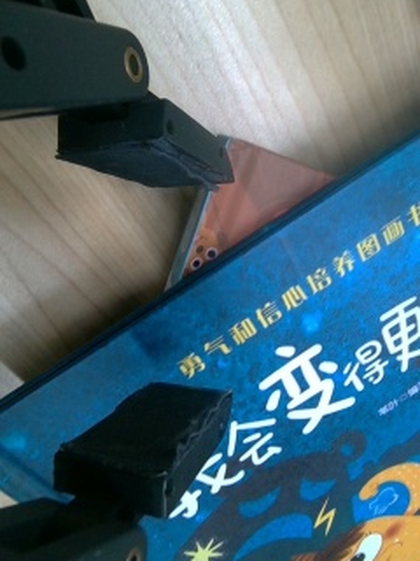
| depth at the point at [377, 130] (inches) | 5.3 |
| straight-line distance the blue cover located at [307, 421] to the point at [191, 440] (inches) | 3.2 |
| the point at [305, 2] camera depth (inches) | 4.3 |
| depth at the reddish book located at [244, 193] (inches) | 4.3 |
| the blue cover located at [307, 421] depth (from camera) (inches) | 5.8 |
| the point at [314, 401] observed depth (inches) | 5.6 |
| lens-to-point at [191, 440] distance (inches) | 3.1 |
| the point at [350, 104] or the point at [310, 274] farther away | point at [350, 104] |
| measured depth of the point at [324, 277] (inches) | 4.3 |
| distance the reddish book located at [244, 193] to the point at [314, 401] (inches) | 3.2 |
